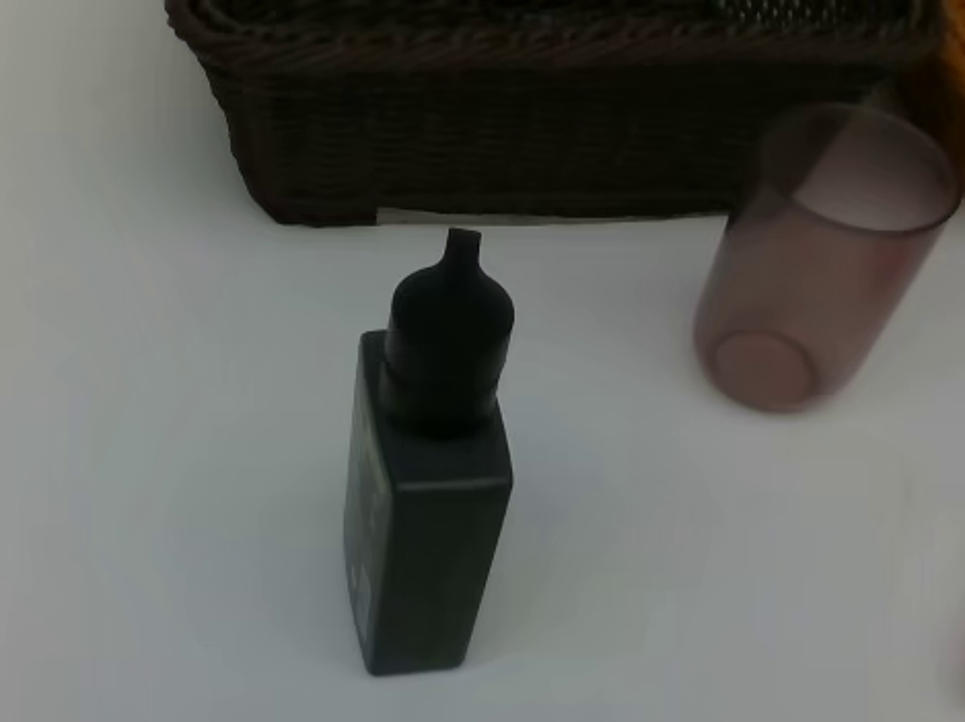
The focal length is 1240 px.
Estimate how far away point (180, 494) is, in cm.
45.3
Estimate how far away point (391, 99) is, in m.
0.477
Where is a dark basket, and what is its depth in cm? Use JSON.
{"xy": [546, 103], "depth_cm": 48.6}
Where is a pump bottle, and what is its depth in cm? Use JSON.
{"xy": [429, 484], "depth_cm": 32.9}
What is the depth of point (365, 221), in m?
0.544
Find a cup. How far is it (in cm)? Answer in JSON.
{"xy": [819, 258], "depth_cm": 42.6}
